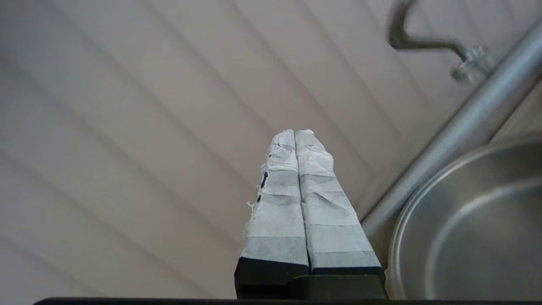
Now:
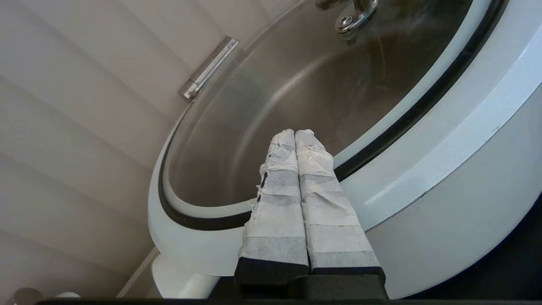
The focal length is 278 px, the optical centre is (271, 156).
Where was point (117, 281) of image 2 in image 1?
out of view
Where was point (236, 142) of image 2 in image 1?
[428, 259]
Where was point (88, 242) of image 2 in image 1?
out of view
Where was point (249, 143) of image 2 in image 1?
[439, 261]
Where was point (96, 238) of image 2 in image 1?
out of view
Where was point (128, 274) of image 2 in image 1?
out of view
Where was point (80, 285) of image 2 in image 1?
out of view
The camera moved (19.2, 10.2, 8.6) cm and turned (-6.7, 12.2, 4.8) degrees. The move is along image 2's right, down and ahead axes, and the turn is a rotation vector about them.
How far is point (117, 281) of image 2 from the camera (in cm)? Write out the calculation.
In image 1: out of view, so can't triangulate
Depth by eye ≈ 42.0 cm
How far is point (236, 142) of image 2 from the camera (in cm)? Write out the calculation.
In image 1: (428, 259)
Lens distortion: small
With the camera's turn undone = (428, 259) rotated by (6.7, -12.2, -4.8) degrees = (360, 207)
Parallax in x = 360 - 236 = 124 px
Pixels from centre = 360 - 271 = 89 px
Depth = (focal length * move right - pixels from centre * move ahead) / parallax = (278 * 19.2 - 89 * 8.6) / 124 = (5337.6 - 765.4) / 124 = 4572.2 / 124 = 36.9 cm
